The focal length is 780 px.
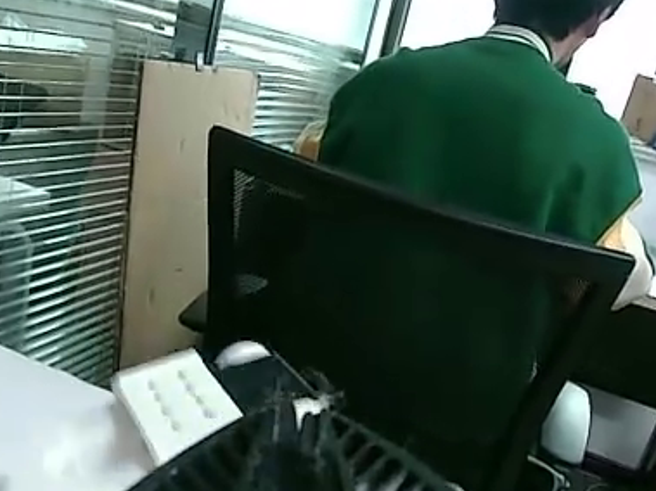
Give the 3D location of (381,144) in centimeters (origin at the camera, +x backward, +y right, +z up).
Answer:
(-101.1, 6.9, 12.9)

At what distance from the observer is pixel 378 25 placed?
2.042m

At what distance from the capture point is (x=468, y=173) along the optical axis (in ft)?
3.149

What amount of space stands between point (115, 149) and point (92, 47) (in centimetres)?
15.9

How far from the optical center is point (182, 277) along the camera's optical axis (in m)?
1.439

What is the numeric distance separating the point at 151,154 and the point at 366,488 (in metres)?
1.216

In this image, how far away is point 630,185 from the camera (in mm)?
985

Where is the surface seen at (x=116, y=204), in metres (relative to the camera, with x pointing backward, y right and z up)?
(-1.287, -0.342, 0.065)

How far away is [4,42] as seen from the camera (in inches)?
41.08

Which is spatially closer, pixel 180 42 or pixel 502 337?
pixel 502 337

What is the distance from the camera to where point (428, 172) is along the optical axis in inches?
38.45

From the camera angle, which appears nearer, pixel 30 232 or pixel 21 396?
pixel 21 396

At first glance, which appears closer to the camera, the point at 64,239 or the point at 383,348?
the point at 383,348

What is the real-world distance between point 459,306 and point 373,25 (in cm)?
131.0

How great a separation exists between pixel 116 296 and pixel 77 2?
1.543ft

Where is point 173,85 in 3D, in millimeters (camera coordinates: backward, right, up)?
(-1284, -246, 255)

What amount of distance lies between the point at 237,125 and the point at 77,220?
389 millimetres

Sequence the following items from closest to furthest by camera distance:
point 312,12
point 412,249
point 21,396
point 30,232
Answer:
point 21,396 < point 412,249 < point 30,232 < point 312,12

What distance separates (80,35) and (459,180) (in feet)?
1.930

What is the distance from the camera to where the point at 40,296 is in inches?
47.23

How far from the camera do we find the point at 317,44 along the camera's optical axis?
178.5 cm

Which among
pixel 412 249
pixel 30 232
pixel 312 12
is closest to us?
pixel 412 249

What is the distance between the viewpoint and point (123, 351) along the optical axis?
1346 millimetres
